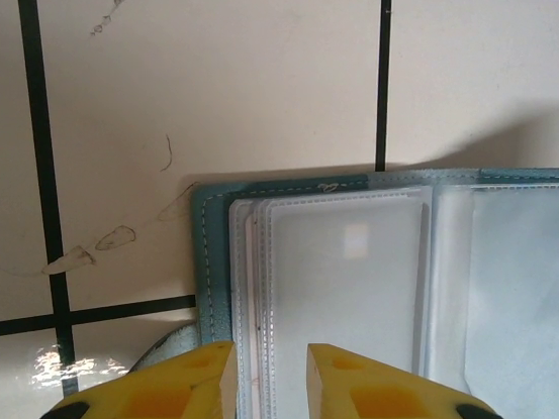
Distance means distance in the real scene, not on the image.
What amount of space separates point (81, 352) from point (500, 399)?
0.150 meters

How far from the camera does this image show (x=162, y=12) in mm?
102

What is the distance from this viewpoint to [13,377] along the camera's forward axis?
0.102 metres

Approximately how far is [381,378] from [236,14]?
0.097 metres

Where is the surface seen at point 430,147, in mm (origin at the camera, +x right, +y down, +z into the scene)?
(53, -22, 142)

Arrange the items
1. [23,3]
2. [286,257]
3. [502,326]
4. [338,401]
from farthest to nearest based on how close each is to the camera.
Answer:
1. [502,326]
2. [286,257]
3. [23,3]
4. [338,401]

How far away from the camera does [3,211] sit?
3.75 inches

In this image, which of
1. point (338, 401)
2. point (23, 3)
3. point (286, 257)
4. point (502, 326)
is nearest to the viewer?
point (338, 401)

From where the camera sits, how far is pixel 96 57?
0.098 m

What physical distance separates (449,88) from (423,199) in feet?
0.136

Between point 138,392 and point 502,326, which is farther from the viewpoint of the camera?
point 502,326

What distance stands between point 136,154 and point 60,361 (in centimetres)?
6.0

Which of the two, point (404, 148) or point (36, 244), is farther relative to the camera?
point (404, 148)

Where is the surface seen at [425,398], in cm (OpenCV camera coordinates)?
(2.4, 3.1, 6.5)

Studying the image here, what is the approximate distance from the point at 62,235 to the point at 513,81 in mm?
162

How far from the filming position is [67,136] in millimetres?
98

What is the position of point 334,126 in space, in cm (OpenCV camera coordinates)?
(1.7, -2.6, 12.7)

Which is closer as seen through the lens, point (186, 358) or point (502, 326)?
point (186, 358)

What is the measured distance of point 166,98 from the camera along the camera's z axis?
0.348ft

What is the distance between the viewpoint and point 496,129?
0.153m

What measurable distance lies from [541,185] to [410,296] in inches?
2.17

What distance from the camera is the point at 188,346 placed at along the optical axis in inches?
4.63

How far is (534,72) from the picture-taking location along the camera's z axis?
0.156 m
